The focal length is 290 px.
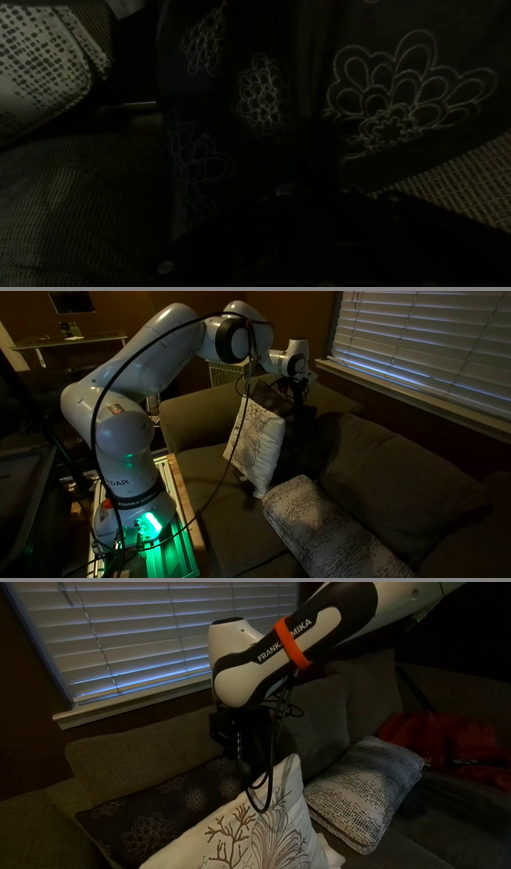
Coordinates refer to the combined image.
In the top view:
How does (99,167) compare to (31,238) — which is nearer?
(31,238)

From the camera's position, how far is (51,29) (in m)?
0.341

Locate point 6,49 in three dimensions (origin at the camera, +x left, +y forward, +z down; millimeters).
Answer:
(281, 329, -108)

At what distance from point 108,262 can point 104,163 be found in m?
0.148

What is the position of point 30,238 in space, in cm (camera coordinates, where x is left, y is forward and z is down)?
(23.8, 30.8, 9.9)

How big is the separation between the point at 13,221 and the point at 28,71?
173 mm

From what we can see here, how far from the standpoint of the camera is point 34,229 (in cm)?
31.5

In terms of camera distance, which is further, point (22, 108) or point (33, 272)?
point (22, 108)

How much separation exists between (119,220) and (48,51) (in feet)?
0.698

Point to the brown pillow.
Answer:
(263, 96)

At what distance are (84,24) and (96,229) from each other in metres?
0.279

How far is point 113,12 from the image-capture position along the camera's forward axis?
0.443 meters

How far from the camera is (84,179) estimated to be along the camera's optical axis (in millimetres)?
366

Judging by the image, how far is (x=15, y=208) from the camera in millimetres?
341

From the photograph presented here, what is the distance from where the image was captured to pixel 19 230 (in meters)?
0.316

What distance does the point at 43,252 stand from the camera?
29.7 centimetres

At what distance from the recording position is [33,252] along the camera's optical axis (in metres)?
0.299
